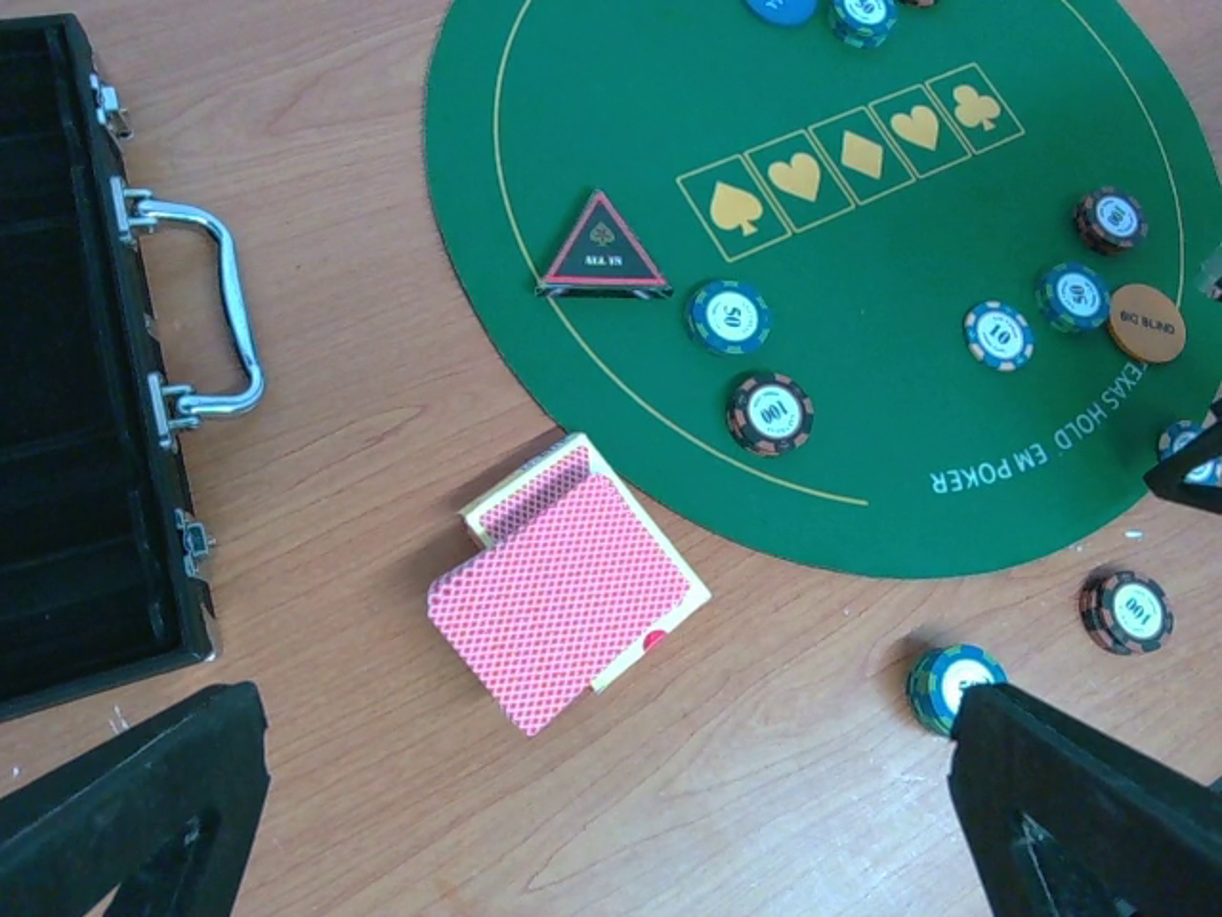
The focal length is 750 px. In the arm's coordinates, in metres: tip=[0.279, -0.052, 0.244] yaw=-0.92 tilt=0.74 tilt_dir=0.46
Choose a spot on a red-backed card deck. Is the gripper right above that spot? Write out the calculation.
Red-backed card deck: pixel (545, 610)
Going straight down, the gripper lands at: (519, 703)
Gap right in the picture ≈ 0.009 m
Gap up in the picture ≈ 0.035 m
Picture right, in the arm's axes = (cos(yaw), sin(yaw)) = (cos(-0.92), sin(-0.92)) = (0.606, -0.796)
Picture up, in the arm's axes = (-sin(yaw), cos(yaw)) = (0.796, 0.606)
Move = gap right × picture right + gap up × picture up = 0.009 × (0.606, -0.796) + 0.035 × (0.796, 0.606) = (0.033, 0.014) m
Target = tip + move = (0.279, -0.052) + (0.033, 0.014) = (0.312, -0.038) m
Length of the move = √(0.033² + 0.014²) = 0.036 m
Lined up (within 0.02 m)? 0.036 ≥ 0.02, so no
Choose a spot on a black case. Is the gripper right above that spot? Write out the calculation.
Black case: pixel (104, 545)
Going straight down, the gripper lands at: (519, 703)
Gap right in the picture ≈ -0.161 m
Gap up in the picture ≈ 0.058 m
Picture right, in the arm's axes = (cos(yaw), sin(yaw)) = (cos(-0.92), sin(-0.92)) = (0.606, -0.796)
Picture up, in the arm's axes = (-sin(yaw), cos(yaw)) = (0.796, 0.606)
Move = gap right × picture right + gap up × picture up = -0.161 × (0.606, -0.796) + 0.058 × (0.796, 0.606) = (-0.051, 0.163) m
Target = tip + move = (0.279, -0.052) + (-0.051, 0.163) = (0.228, 0.111) m
Length of the move = √((-0.051)² + 0.163²) = 0.171 m
Lined up (within 0.02 m)? 0.171 ≥ 0.02, so no
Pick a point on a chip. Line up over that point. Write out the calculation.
Chip: pixel (999, 333)
Going straight down, the gripper lands at: (519, 703)
Gap right in the picture ≈ 0.256 m
Gap up in the picture ≈ 0.189 m
Picture right, in the arm's axes = (cos(yaw), sin(yaw)) = (cos(-0.92), sin(-0.92)) = (0.606, -0.796)
Picture up, in the arm's axes = (-sin(yaw), cos(yaw)) = (0.796, 0.606)
Move = gap right × picture right + gap up × picture up = 0.256 × (0.606, -0.796) + 0.189 × (0.796, 0.606) = (0.306, -0.089) m
Target = tip + move = (0.279, -0.052) + (0.306, -0.089) = (0.585, -0.141) m
Length of the move = √(0.306² + (-0.089)²) = 0.319 m
Lined up already (within 0.02 m)? 0.319 ≥ 0.02, so no
